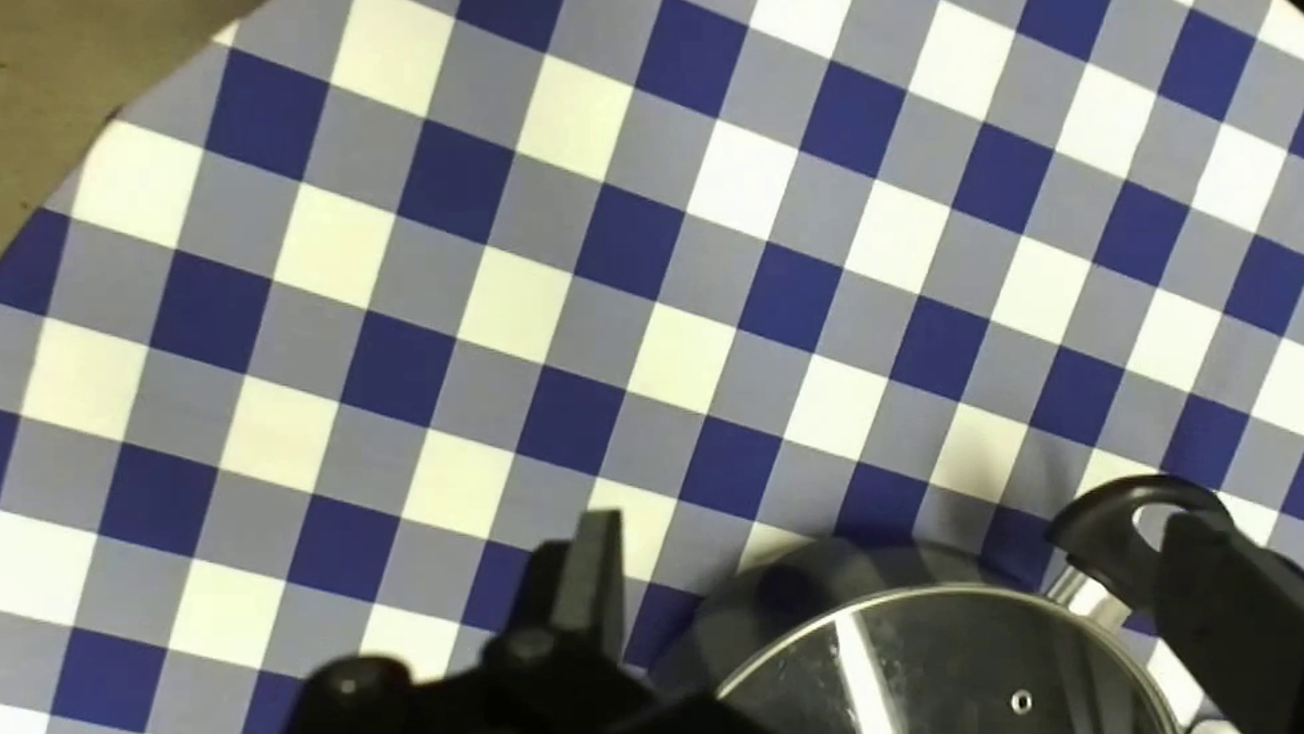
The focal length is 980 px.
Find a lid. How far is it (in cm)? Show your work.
Location: (952, 682)
Opposite edges: (726, 681), (1153, 684)
Span in pixels = √((1153 − 726)² + (684 − 681)²) = 427 px
Real span ≈ 18.2 cm
Distance = focal length × real span ÷ span in pixels = 980 × 18.2 ÷ 427 = 41.8 cm
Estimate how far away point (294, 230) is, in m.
0.42
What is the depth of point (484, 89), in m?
0.42
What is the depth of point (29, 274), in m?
0.41
